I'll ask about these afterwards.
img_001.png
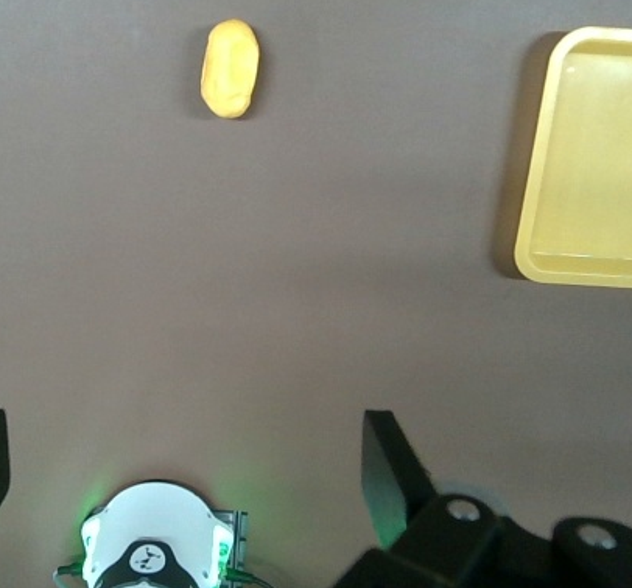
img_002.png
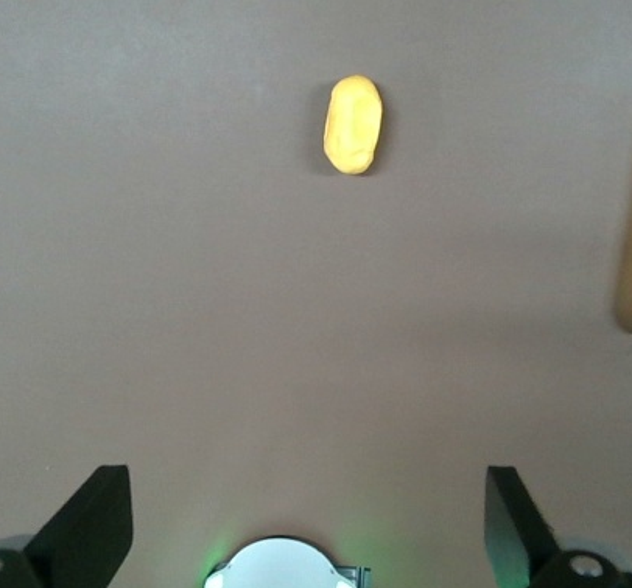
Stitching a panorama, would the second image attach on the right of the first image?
No

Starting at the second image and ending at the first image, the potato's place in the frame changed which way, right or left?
Left

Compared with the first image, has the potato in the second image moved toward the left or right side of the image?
Right

